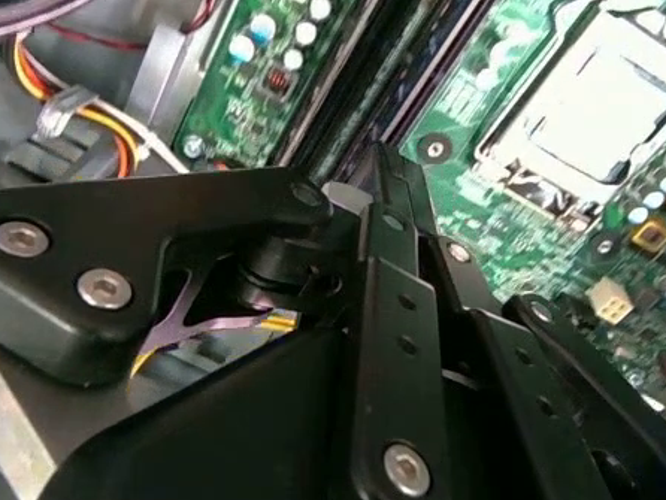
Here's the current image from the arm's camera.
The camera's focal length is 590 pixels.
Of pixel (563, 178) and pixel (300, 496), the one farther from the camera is pixel (563, 178).
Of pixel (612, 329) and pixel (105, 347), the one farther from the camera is pixel (612, 329).
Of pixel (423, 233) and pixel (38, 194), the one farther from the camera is pixel (423, 233).
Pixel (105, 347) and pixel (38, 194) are 2.7cm apart.
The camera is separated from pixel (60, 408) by 7.1cm.
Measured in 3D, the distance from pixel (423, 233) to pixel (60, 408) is 8.6cm.
